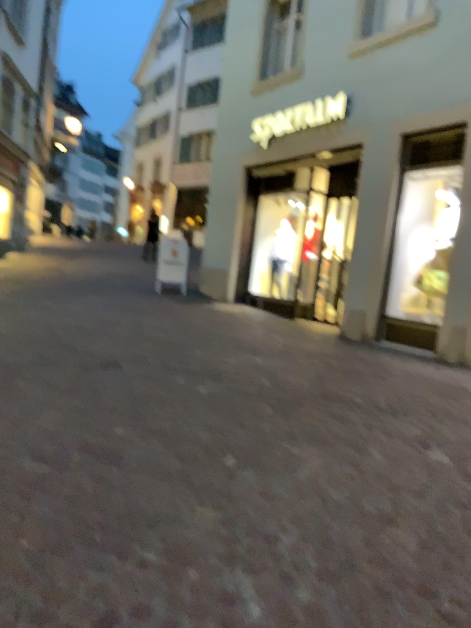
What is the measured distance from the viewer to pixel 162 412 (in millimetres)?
3604

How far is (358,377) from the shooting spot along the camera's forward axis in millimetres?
4629

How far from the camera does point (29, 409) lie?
3.57m

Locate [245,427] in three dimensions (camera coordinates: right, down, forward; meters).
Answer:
(0.07, 0.78, 3.41)

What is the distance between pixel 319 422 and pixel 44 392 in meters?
2.03

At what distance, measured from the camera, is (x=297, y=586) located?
1.91m

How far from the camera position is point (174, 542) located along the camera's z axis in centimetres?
213

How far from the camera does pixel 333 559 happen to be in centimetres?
207

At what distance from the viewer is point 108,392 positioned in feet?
12.9

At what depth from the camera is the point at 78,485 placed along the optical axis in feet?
8.44

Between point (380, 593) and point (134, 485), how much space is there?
1.25 m

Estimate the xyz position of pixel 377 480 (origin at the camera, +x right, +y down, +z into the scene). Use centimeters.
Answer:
(75, 91, 274)

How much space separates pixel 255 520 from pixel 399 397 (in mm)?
2200

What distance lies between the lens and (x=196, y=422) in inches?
136

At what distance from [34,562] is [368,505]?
58.3 inches

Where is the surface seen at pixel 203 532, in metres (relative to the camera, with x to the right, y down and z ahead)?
(-0.13, 0.95, 2.21)

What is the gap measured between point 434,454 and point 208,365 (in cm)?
217
